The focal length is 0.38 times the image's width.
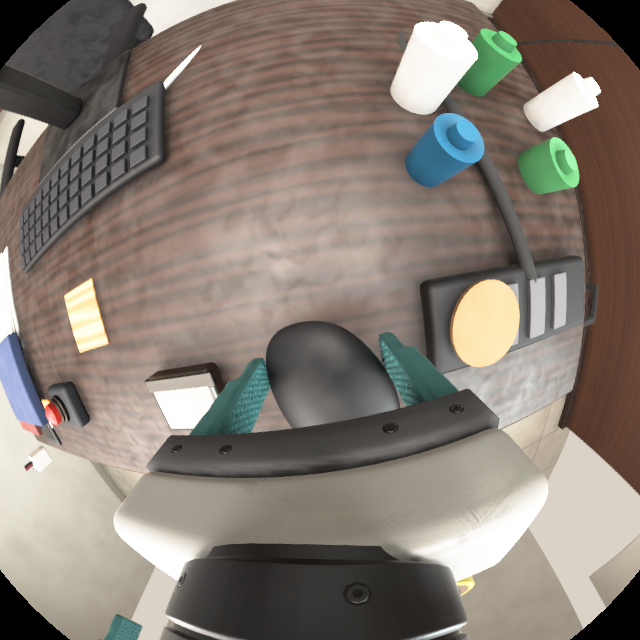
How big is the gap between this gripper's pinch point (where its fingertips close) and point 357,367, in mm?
33

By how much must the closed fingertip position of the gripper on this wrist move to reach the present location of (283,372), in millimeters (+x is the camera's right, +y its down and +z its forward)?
(-28, 6, -14)

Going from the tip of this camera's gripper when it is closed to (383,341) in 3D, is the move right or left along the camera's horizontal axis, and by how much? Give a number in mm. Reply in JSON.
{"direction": "right", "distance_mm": 41}

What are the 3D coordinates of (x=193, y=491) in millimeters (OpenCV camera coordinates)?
(-33, 45, 47)

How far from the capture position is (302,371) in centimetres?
16.4

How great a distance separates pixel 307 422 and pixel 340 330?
73 mm

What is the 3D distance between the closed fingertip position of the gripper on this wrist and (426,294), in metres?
0.118

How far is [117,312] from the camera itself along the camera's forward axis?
252mm

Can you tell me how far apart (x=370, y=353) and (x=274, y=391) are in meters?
0.078

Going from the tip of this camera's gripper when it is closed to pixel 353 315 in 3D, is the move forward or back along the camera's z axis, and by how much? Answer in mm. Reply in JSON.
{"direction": "forward", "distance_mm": 64}

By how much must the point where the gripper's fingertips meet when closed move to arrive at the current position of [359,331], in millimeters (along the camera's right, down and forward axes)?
(39, -19, 67)

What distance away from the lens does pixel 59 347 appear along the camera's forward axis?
0.271 m

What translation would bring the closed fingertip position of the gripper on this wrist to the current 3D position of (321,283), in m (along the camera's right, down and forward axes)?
(-0.001, -0.067, 0.057)

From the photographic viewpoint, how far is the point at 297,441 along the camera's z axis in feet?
0.214

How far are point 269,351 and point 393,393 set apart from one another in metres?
0.095

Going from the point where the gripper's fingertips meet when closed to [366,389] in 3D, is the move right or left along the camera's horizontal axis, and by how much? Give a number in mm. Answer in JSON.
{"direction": "right", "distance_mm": 29}

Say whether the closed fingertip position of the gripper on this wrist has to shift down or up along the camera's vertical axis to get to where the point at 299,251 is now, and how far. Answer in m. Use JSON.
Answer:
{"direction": "up", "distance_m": 0.098}

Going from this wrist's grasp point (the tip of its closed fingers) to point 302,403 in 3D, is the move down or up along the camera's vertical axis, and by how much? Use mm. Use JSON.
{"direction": "down", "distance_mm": 29}

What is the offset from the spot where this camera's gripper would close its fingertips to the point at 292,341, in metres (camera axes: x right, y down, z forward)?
(-0.021, -0.016, -0.018)

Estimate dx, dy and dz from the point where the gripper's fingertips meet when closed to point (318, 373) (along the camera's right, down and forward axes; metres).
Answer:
(-0.003, 0.005, -0.022)
